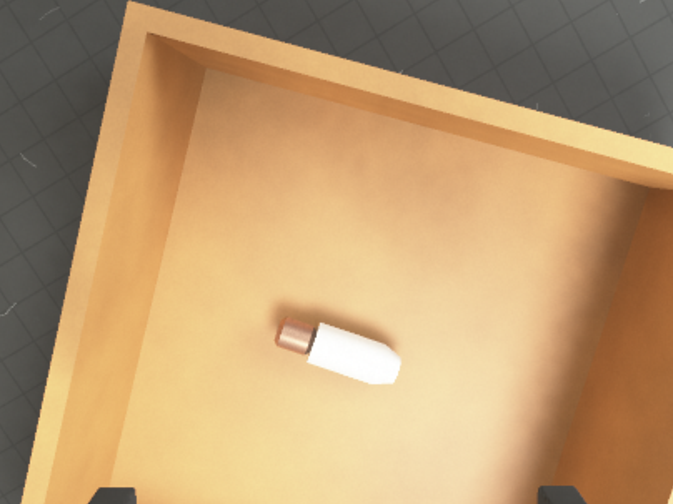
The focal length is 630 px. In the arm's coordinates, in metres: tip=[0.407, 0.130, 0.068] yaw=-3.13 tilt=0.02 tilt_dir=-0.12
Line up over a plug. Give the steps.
Plug: pixel (340, 351)
Where the gripper would land: (340, 373)
Gap right in the picture ≈ 0.000 m
Gap up in the picture ≈ 0.009 m
Picture right, in the arm's axes = (cos(yaw), sin(yaw)) = (cos(-3.13), sin(-3.13)) = (-1.000, -0.012)
Picture up, in the arm's axes = (-sin(yaw), cos(yaw)) = (0.012, -1.000)
Move = gap right · picture right + gap up · picture up = 0.000 · (-1.000, -0.012) + 0.009 · (0.012, -1.000) = (0.000, -0.009) m
Target = tip + move = (0.407, 0.130) + (0.000, -0.009) = (0.407, 0.121) m
Distance to move = √(0.000² + (-0.009)²) = 0.009 m
Lined up before moving (within 0.02 m)? 0.009 < 0.02, so yes
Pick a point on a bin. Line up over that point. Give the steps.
Bin: pixel (412, 258)
Where the gripper would land: (340, 373)
Gap right in the picture ≈ 0.026 m
Gap up in the picture ≈ 0.041 m
Picture right, in the arm's axes = (cos(yaw), sin(yaw)) = (cos(-3.13), sin(-3.13)) = (-1.000, -0.012)
Picture up, in the arm's axes = (-sin(yaw), cos(yaw)) = (0.012, -1.000)
Move = gap right · picture right + gap up · picture up = 0.026 · (-1.000, -0.012) + 0.041 · (0.012, -1.000) = (-0.026, -0.041) m
Target = tip + move = (0.407, 0.130) + (-0.026, -0.041) = (0.381, 0.089) m
Distance to move = √((-0.026)² + (-0.041)²) = 0.049 m
Lined up before moving (within 0.02 m)? 0.049 ≥ 0.02, so no
